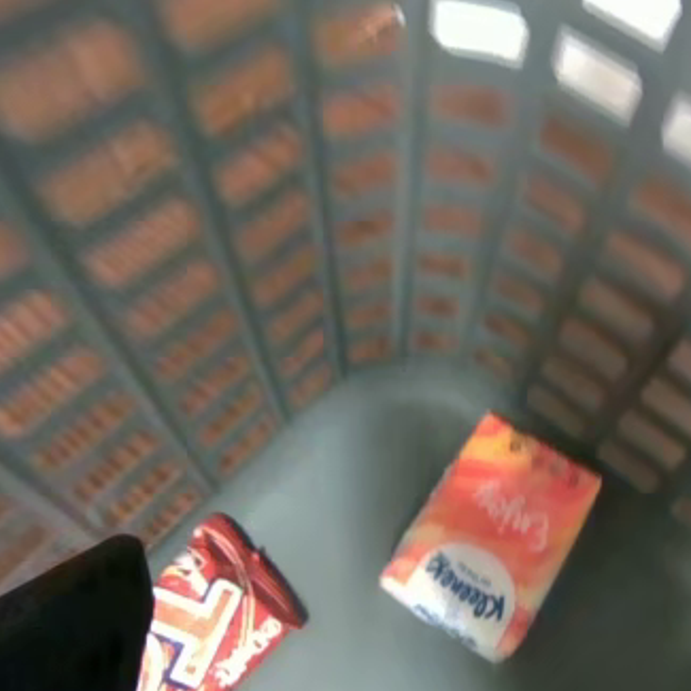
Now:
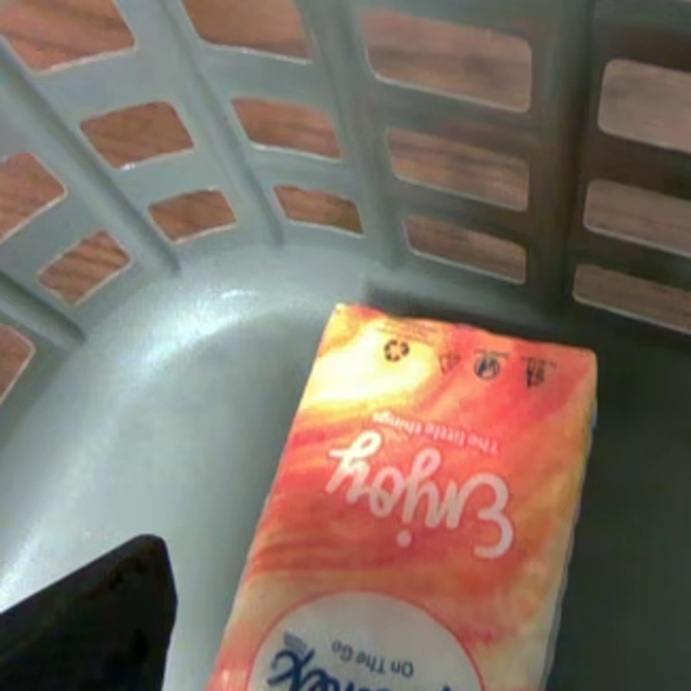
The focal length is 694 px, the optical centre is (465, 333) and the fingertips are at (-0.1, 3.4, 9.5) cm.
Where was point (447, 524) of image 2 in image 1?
[521, 530]
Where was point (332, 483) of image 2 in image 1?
[473, 495]
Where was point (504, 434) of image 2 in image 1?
[554, 502]
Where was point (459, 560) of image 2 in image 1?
[521, 546]
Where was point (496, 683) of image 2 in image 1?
[522, 603]
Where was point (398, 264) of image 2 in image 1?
[517, 404]
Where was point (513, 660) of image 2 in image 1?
[531, 596]
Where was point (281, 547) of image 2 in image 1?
[442, 514]
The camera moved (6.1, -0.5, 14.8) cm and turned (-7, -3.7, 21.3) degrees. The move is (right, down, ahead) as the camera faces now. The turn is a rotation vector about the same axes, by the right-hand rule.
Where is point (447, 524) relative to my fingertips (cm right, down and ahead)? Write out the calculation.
Match in image 1: (521, 530)
Lens distortion: small
Corrected for the turn = (521, 530) rotated by (7, 3.7, -21.3) degrees = (615, 403)
Shift in x = 615 − 447 = 168 px
Pixels from centre = 615 − 465 = 150 px
Depth = (focal length × move right − pixels from centre × move ahead) / shift = (694 × 6.1 − 150 × 14.8) / 168 = (4233.4 − 2220) / 168 = 2013.4 / 168 = 12.0 cm
Right of the camera = (x − centre x) × depth / focal length = (447 − 465) × 12.0 / 694 = -0.3 cm
Down from the camera = (y − centre y) × depth / focal length = (524 − 333) × 12.0 / 694 = 3.3 cm
Offset = (right, down, depth) − fingertips = (-0.3, 3.3, 12.0) − (-0.1, 3.4, 9.5) = (-0.2, -0.1, 2.5) cm
Between the fingers? no
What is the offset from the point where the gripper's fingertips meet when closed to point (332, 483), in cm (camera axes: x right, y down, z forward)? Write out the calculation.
Match in image 1: (473, 495)
Lens distortion: small
Corrected for the turn = (473, 495) rotated by (7, 3.7, -21.3) degrees = (558, 388)
Shift in x = 558 − 332 = 226 px
Pixels from centre = 558 − 465 = 93 px
Depth = (focal length × move right − pixels from centre × move ahead) / shift = (694 × 6.1 − 93 × 14.8) / 226 = (4233.4 − 1376.4) / 226 = 2857 / 226 = 12.6 cm
Right of the camera = (x − centre x) × depth / focal length = (332 − 465) × 12.6 / 694 = -2.4 cm
Down from the camera = (y − centre y) × depth / focal length = (483 − 333) × 12.6 / 694 = 2.7 cm
Offset = (right, down, depth) − fingertips = (-2.4, 2.7, 12.6) − (-0.1, 3.4, 9.5) = (-2.3, -0.7, 3.1) cm
Between the fingers? no
